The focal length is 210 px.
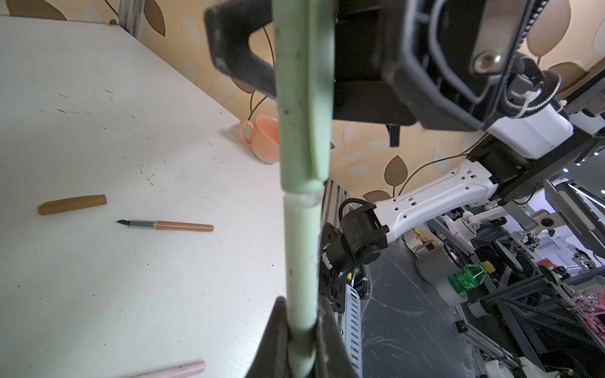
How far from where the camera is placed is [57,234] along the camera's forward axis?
0.789 ft

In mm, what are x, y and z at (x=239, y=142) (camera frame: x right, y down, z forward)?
(-164, -111, 549)

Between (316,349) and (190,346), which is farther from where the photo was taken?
(190,346)

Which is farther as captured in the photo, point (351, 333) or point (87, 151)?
point (351, 333)

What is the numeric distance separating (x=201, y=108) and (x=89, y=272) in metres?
0.420

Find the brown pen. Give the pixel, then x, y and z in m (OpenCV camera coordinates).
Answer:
[170, 225], at (-0.196, 0.052, 0.313)

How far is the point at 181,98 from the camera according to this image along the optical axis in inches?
20.60

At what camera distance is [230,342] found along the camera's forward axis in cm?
27.4

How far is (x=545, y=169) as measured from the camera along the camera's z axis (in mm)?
309

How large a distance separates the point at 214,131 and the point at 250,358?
44.0 centimetres

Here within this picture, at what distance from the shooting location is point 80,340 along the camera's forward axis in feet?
0.669

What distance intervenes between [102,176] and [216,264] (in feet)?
0.669

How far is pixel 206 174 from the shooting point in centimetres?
42.1

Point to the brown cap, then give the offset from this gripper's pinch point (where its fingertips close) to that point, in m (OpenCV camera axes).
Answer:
(72, 204), offset (-0.281, -0.033, 0.164)

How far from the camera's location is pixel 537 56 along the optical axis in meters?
0.473

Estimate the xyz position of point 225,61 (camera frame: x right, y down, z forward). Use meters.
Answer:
(-0.024, -0.037, 0.065)

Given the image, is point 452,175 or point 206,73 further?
point 206,73

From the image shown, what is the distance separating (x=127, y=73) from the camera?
1.535ft

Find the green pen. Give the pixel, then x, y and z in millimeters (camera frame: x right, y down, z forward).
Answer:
[301,254], at (0, 18, 61)

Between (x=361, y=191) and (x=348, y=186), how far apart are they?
0.159 feet

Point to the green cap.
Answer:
(303,98)
